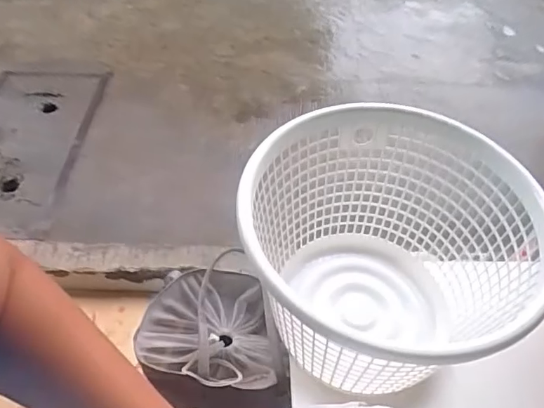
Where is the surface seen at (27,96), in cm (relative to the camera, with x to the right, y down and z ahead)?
(-101.2, -44.4, 203.2)

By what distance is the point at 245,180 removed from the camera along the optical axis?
707 mm

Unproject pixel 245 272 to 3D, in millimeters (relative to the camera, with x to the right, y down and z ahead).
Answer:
(-57, 148, 1050)

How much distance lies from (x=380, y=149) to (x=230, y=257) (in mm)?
392

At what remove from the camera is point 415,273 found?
96.7 centimetres

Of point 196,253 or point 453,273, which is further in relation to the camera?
point 196,253

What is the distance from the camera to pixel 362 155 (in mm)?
897

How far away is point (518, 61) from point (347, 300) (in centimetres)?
202.9

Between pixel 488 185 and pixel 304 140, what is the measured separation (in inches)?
12.51

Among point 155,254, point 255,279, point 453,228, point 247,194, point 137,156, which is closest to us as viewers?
point 247,194

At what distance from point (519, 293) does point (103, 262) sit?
3.701ft

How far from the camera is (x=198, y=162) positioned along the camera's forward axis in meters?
1.87

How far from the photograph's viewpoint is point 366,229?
1.02 metres

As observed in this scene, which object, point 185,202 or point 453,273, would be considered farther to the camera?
point 185,202

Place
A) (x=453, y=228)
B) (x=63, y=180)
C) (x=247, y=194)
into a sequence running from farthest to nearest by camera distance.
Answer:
(x=63, y=180)
(x=453, y=228)
(x=247, y=194)

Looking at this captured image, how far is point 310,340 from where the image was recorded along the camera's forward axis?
32.17 inches

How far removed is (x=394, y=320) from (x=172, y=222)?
1.09 m

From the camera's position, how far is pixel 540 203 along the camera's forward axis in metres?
0.71

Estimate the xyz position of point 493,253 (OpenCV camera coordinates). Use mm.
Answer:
(378, 85, 820)

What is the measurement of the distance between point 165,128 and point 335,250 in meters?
1.13

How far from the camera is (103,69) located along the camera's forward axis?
7.381ft

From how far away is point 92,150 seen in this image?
190.3 centimetres
